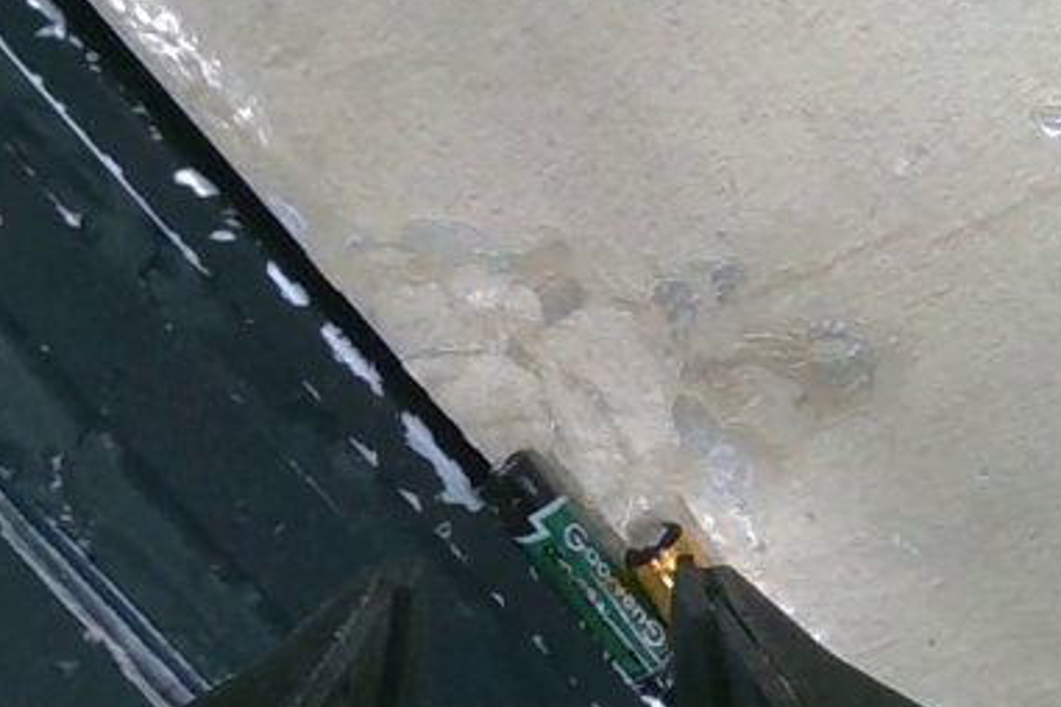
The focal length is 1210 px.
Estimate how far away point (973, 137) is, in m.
0.169
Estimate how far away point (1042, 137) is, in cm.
16.8
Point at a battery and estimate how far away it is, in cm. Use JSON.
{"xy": [563, 541], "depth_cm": 18.7}
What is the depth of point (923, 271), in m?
0.175
